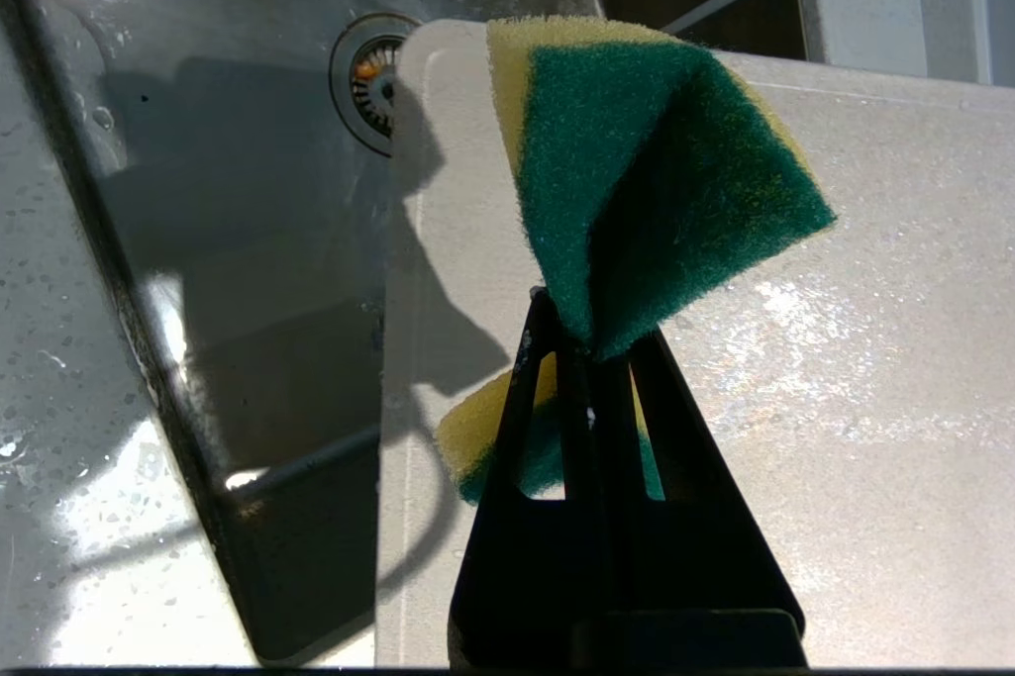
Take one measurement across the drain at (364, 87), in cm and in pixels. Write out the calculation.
Actual size ≈ 10.4 cm
Endpoints: (354, 135), (380, 13)
Apparent size = √((380 - 354)² + (135 - 13)²) = 125 px
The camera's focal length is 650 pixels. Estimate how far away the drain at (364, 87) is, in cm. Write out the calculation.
Distance = focal length · actual size / apparent size = 650 · 10.4 / 125 = 54.1 cm
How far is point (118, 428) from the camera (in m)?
0.249
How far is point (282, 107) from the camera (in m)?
0.488
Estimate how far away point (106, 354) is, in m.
0.246
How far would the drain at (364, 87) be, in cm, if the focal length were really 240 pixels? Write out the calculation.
Distance = focal length · actual size / apparent size = 240 · 10.4 / 125 = 20.0 cm
